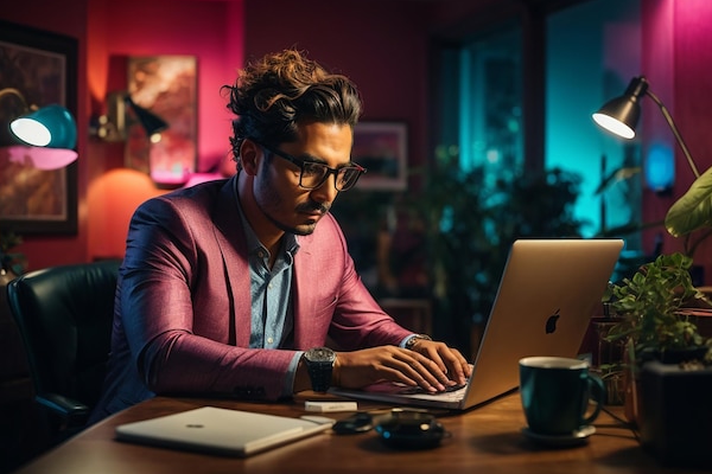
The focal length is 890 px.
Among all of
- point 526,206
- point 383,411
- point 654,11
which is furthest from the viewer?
point 526,206

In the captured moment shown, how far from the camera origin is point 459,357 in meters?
1.76

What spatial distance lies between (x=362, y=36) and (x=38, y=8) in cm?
227

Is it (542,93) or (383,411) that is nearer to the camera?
(383,411)

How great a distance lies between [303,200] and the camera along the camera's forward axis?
2011 mm

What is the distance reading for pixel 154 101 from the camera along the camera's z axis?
6.23m

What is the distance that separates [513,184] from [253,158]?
9.88 feet

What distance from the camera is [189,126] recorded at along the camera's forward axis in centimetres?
625

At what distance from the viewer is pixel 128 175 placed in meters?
6.16

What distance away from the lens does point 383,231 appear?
5874 mm

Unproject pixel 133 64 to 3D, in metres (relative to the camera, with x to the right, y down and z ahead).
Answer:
(-1.54, -1.20, 6.18)

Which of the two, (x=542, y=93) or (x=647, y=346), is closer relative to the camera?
(x=647, y=346)

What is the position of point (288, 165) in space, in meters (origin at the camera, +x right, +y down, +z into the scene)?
(-0.15, -0.16, 2.00)

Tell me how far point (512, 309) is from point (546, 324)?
0.63ft

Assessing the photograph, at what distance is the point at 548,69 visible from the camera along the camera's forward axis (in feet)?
17.8

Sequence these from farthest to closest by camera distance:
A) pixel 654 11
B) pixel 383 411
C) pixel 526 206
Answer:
pixel 526 206
pixel 654 11
pixel 383 411

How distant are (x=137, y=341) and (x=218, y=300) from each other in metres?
0.24

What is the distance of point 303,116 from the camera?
2019 millimetres

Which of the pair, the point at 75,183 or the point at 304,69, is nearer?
the point at 304,69

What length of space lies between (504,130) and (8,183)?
3055 millimetres

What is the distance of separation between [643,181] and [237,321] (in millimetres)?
2793

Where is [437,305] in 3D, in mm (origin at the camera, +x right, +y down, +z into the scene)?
(539, 452, 5886)

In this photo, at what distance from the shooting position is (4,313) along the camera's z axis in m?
3.42
